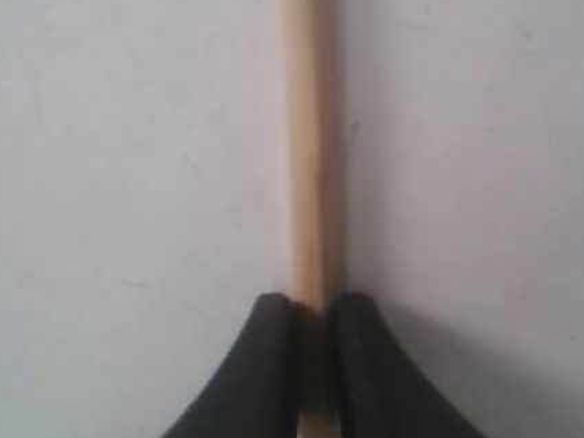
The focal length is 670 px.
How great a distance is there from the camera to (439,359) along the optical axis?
12.9 cm

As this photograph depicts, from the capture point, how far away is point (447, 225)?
0.124 meters

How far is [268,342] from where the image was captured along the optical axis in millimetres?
111

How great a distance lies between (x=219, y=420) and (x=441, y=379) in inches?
2.24

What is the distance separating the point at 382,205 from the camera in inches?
4.85

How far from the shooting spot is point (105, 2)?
0.117 m

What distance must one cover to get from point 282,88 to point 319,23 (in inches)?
0.50

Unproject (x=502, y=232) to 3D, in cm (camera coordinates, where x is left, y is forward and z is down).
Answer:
(-3.9, 12.4, 0.2)

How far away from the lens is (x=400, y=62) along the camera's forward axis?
0.118 m

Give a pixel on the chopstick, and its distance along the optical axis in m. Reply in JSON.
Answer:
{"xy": [305, 111], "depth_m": 0.119}

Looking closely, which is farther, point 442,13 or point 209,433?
point 442,13

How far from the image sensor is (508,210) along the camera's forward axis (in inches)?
4.83

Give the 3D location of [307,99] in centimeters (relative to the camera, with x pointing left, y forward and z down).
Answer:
(-0.3, 11.9, -2.1)

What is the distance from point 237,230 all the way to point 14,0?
0.055 meters

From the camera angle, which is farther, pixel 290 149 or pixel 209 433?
pixel 290 149

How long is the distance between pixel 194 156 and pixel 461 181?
0.159ft

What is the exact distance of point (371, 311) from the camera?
4.77 inches
